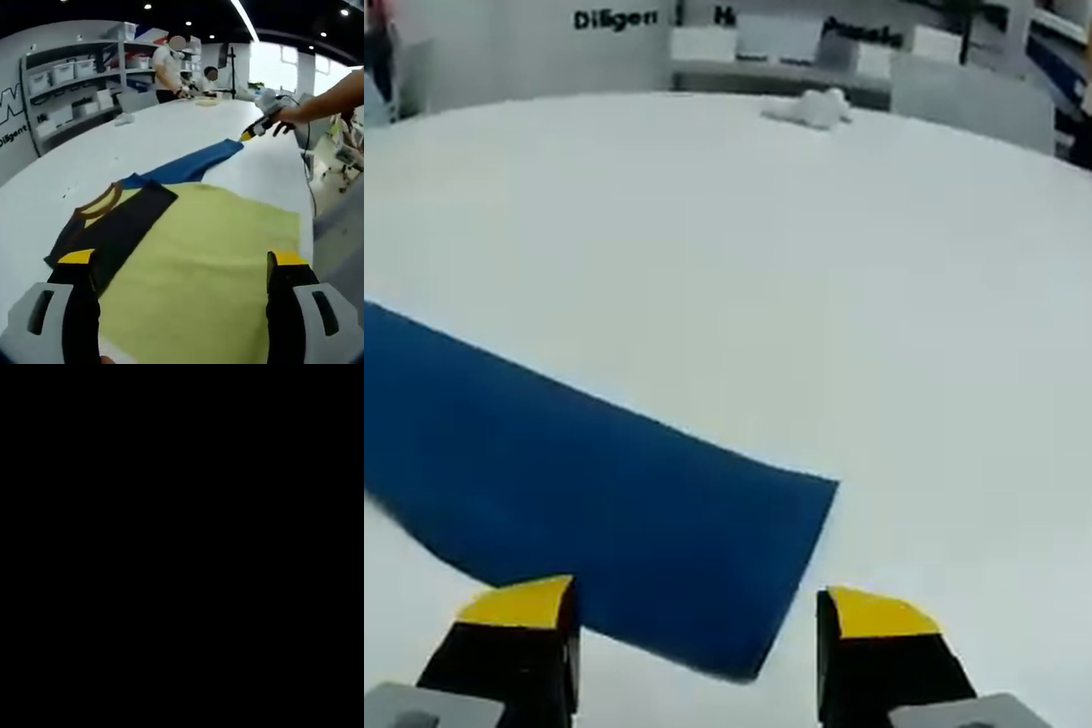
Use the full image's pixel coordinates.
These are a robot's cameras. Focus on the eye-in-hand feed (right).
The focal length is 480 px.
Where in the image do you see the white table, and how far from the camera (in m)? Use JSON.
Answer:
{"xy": [951, 301], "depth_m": 0.312}

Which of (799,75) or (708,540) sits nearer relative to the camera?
(708,540)

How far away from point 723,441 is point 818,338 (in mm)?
92

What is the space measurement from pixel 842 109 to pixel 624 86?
6.602 ft

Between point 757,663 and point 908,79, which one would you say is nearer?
point 757,663

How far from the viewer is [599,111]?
0.710 m

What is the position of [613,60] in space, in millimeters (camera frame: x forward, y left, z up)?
(2105, 570, 1622)

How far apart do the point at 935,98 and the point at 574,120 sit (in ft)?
2.511

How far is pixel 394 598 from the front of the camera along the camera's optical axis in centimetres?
13.4

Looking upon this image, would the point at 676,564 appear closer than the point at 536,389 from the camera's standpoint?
Yes

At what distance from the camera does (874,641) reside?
0.077 metres

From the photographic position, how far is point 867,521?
0.181 meters

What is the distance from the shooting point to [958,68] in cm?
83.2

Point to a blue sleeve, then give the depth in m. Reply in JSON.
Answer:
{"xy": [542, 460], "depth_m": 0.189}

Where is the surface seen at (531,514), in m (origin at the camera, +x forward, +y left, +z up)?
(0.169, 0.076, -0.059)

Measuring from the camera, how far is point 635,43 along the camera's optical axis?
2.055 meters

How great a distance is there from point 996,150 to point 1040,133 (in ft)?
0.940

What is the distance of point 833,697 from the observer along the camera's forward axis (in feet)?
0.221

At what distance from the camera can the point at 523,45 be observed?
199.0 cm
